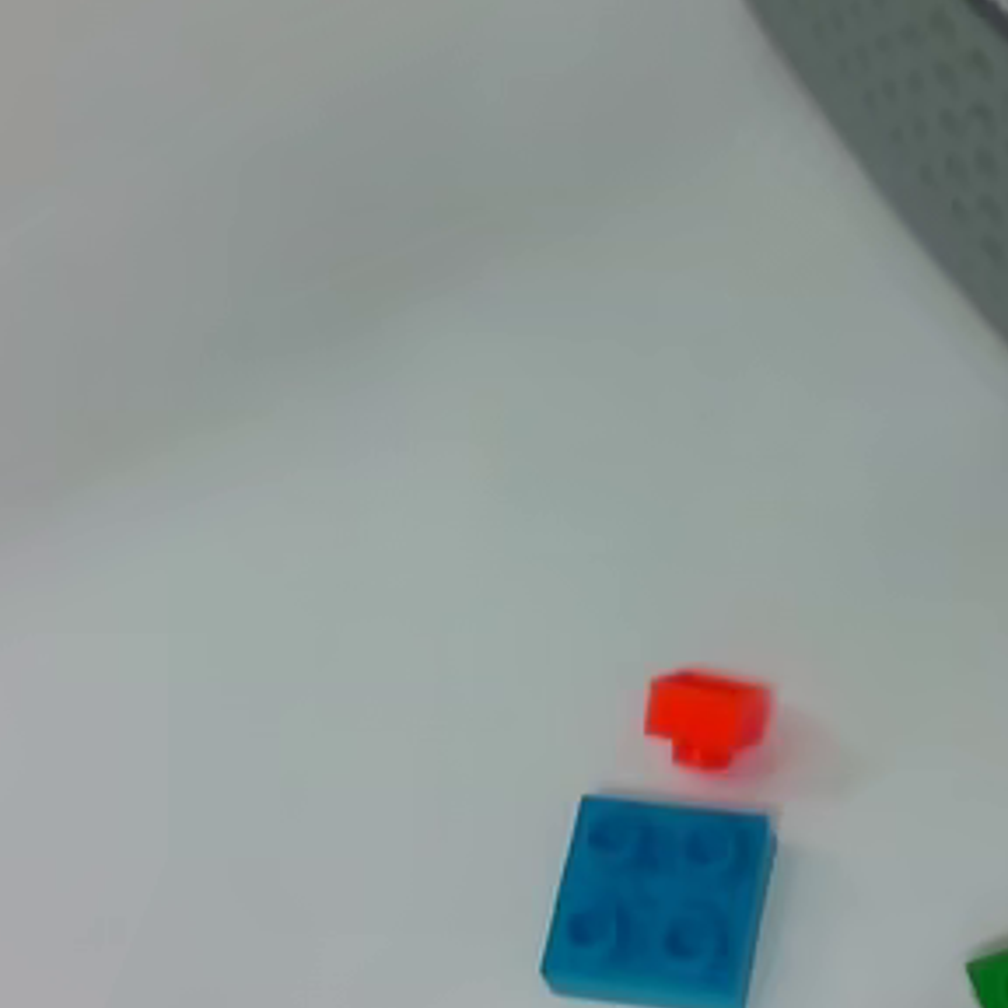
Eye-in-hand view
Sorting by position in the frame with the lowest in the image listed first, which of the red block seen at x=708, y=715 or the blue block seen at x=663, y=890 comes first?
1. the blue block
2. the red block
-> 1. the blue block
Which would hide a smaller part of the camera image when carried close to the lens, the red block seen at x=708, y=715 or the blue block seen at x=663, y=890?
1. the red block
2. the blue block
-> 1. the red block
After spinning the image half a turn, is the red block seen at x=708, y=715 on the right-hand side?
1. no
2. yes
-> 1. no
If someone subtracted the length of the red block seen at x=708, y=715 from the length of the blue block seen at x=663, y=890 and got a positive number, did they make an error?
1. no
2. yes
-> 1. no
